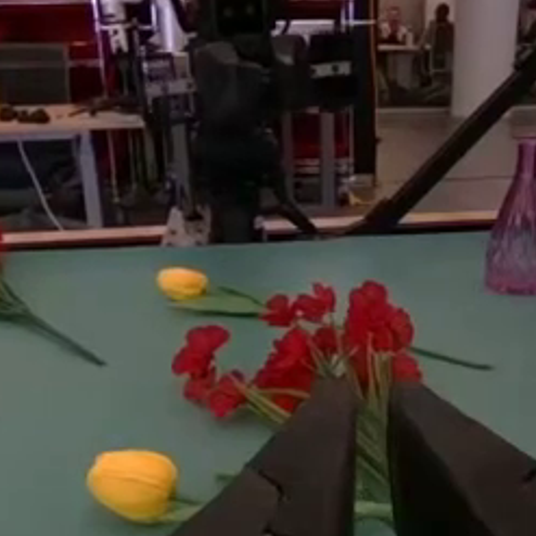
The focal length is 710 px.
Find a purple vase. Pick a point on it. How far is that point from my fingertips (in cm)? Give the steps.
Where the fingertips would meet: at (380, 415), depth ≈ 11.0 cm
Purple vase: at (519, 268), depth ≈ 66.2 cm
Ahead = object depth − fingertip depth = 66.2 − 11.0 = 55.2 cm
Right of the fingertips ≈ 18.3 cm
Down from the fingertips ≈ -4.3 cm
Straight-line distance = √(ahead² + right² + down²) = √(55.2² + 18.3² + (-4.3)²) = 58.3 cm
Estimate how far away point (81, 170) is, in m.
3.050
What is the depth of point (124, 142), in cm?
357.1
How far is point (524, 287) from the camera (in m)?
0.662
